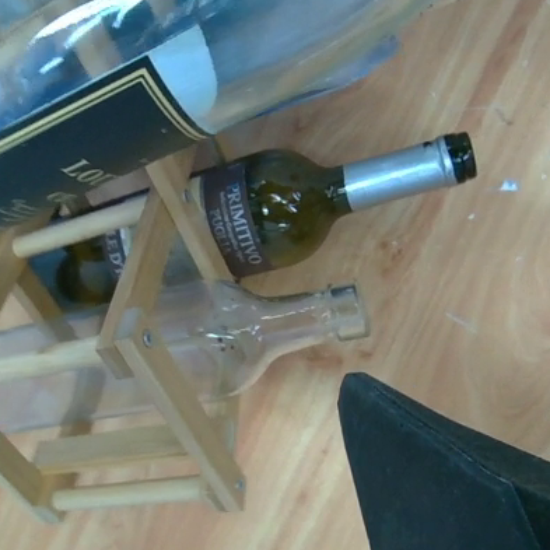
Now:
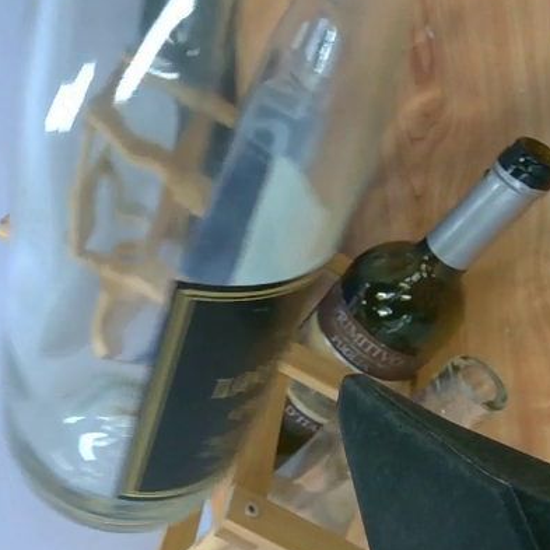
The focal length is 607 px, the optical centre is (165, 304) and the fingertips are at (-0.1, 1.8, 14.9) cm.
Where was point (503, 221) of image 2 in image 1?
[412, 188]
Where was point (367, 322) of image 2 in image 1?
[250, 213]
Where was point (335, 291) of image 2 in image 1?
[232, 169]
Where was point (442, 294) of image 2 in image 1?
[319, 224]
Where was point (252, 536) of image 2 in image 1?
[139, 364]
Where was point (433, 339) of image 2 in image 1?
[286, 256]
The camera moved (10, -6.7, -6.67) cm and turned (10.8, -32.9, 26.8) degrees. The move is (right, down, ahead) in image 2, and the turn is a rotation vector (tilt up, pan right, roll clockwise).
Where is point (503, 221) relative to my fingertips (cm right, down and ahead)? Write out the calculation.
In image 1: (412, 188)
Lens distortion: small
With the camera's turn undone = (412, 188) rotated by (-10.8, 32.9, -26.8) degrees = (863, 23)
Parallax in x = 863 - 503 = 360 px
Pixels from centre = 863 - 165 = 698 px
Depth = (focal length · move right - pixels from centre · move ahead) / parallax = (607 · 10 - 698 · (-6.67)) / 360 = (6070 - (-4655.66)) / 360 = 10725.66 / 360 = 29.8 cm
Right of the camera ≈ 16.8 cm
Down from the camera ≈ -4.1 cm
Offset = (right, down, depth) - fingertips = (16.8, -4.1, 29.8) - (-0.1, 1.8, 14.9) = (16.9, -5.9, 14.9) cm
Is that point where the fingertips would close? no
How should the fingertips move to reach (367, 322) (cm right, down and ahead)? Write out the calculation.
In image 1: (250, 213)
Lens distortion: small
With the camera's turn undone = (250, 213) rotated by (-10.8, 32.9, -26.8) degrees = (625, 187)
Parallax in x = 625 - 367 = 258 px
Pixels from centre = 625 - 165 = 460 px
Depth = (focal length · move right - pixels from centre · move ahead) / parallax = (607 · 10 - 460 · (-6.67)) / 258 = (6070 - (-3068.2)) / 258 = 9138.2 / 258 = 35.4 cm
Right of the camera = (x - centre x) · depth / focal length = (367 - 165) · 35.4 / 607 = 11.8 cm
Down from the camera = (y - centre y) · depth / focal length = (322 - 304) · 35.4 / 607 = 1.0 cm
Offset = (right, down, depth) - fingertips = (11.8, 1.0, 35.4) - (-0.1, 1.8, 14.9) = (11.9, -0.8, 20.5) cm
Is that point where the fingertips would close? no
